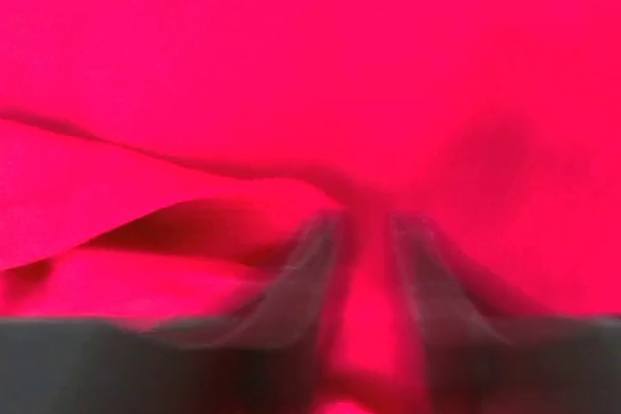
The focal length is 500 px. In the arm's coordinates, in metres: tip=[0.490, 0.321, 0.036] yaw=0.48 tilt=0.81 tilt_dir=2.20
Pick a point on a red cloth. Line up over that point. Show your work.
Red cloth: pixel (520, 46)
Where the gripper would land: (373, 220)
Gap right in the image: about 0.044 m
Gap up in the image: about 0.053 m
Image right, in the arm's axes = (cos(yaw), sin(yaw)) = (cos(0.48), sin(0.48)) = (0.887, 0.462)
Image up, in the arm's axes = (-sin(yaw), cos(yaw)) = (-0.462, 0.887)
Move = gap right * image right + gap up * image up = 0.044 * (0.887, 0.462) + 0.053 * (-0.462, 0.887) = (0.015, 0.067) m
New position = tip + move = (0.490, 0.321) + (0.015, 0.067) = (0.505, 0.388) m
Length of the move = sqrt(0.015^2 + 0.067^2) = 0.069 m
Lined up to begin with (within 0.02 m)? 0.069 >= 0.02, so no
